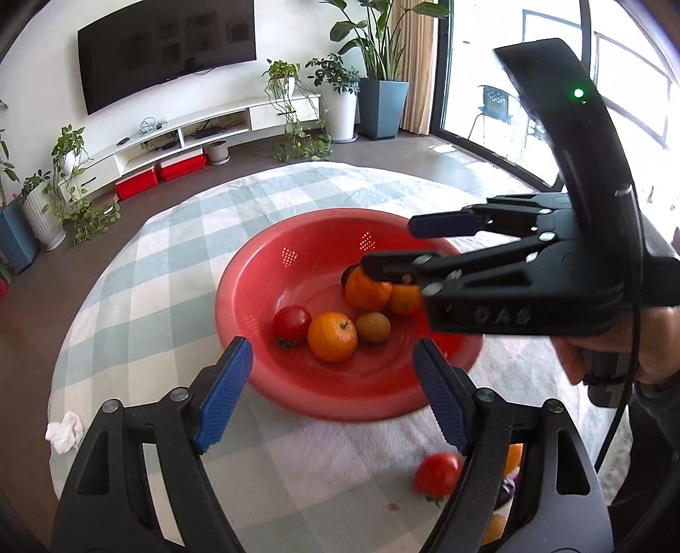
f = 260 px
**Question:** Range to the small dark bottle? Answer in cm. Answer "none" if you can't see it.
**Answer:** none

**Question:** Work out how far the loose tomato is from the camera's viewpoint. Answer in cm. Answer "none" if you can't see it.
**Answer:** 11.3 centimeters

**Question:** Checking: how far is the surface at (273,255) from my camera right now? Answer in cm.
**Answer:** 22.6 centimeters

